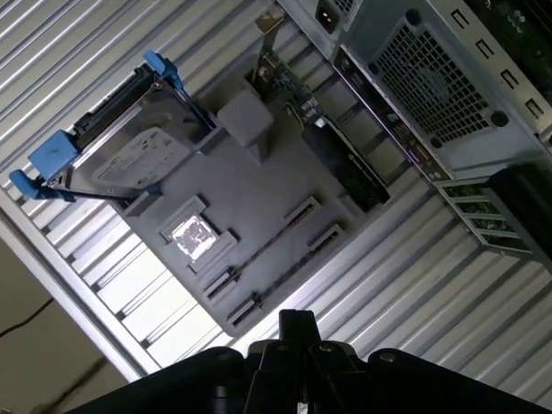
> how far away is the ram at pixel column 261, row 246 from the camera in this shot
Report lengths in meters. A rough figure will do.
0.37 meters
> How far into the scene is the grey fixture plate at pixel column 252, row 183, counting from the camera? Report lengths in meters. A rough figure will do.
0.36 meters
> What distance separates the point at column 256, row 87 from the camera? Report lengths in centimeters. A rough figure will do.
33 centimeters
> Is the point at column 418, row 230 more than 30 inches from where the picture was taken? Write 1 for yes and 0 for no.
0
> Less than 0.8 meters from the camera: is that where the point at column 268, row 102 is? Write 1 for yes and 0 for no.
1
